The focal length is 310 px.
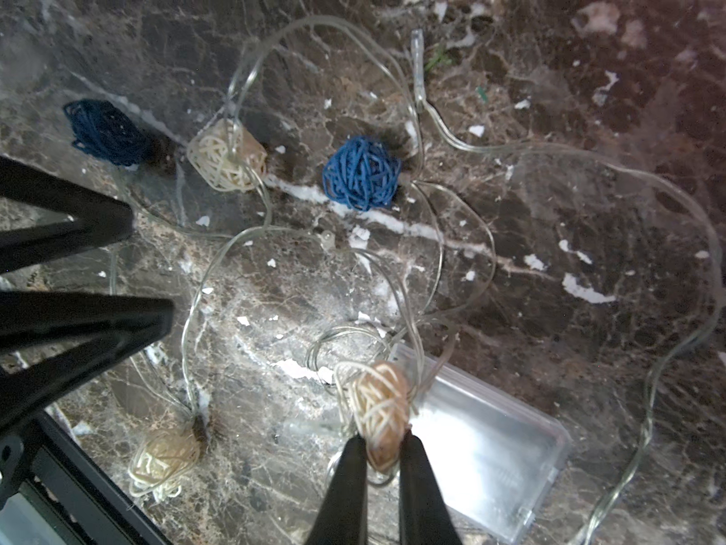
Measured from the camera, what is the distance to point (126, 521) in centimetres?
19.5

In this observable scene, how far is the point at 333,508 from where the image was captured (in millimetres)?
65

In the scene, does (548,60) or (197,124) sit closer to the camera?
(548,60)

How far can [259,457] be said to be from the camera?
0.17 meters

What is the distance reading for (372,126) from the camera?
145 mm

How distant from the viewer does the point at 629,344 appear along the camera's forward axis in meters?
0.12

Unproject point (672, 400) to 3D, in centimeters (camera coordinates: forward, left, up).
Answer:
(11.8, -12.8, -4.9)

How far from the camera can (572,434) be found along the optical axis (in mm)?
128

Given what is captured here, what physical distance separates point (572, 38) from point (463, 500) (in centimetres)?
19.5

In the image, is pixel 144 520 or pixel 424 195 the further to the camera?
pixel 144 520

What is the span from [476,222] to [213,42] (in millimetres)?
159

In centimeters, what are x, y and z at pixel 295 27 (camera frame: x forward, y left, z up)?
(15.3, 3.3, 11.1)

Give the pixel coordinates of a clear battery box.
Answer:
[479, 448]

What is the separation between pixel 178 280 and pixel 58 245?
6.2 cm

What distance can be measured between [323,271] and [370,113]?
0.07m

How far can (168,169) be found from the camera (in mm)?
175

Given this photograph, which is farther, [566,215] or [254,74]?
[254,74]

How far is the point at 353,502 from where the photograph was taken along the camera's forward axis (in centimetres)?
6.6
